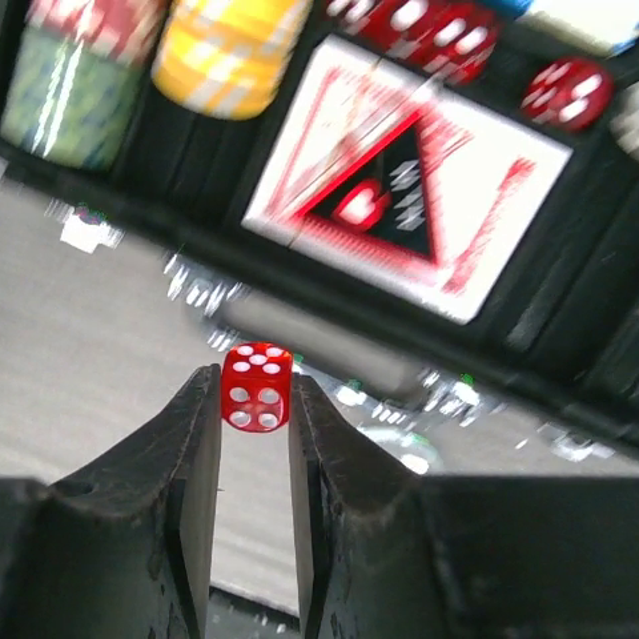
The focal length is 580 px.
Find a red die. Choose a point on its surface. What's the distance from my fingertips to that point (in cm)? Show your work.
Where the fingertips would meet: at (253, 386), depth ~ 14.9 cm
Red die: at (256, 380), depth ~ 14.3 cm
Forward = object depth - fingertip depth = 14.3 - 14.9 = -0.6 cm
Right of the fingertips ~ 0.1 cm
Down from the fingertips ~ -0.2 cm
Distance = sqrt(forward**2 + right**2 + down**2) = sqrt((-0.6)**2 + 0.1**2 + (-0.2)**2) = 0.6 cm
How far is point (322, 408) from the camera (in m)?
0.115
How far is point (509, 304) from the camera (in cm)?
20.9
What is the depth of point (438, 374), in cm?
20.8
